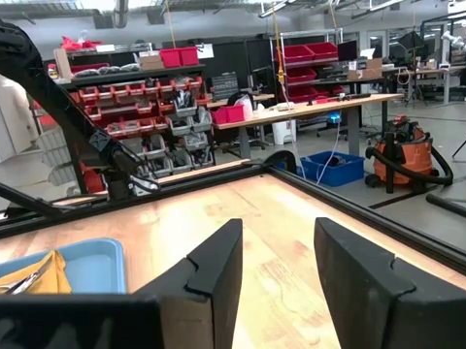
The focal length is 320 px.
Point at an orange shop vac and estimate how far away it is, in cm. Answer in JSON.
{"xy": [402, 150], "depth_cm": 241.3}
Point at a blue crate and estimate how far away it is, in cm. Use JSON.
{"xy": [341, 174], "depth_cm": 287.4}
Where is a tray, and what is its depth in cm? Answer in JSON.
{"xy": [93, 256], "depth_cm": 51.0}
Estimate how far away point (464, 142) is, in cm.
316.0
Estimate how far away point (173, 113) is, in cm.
222.1
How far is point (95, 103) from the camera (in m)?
2.113
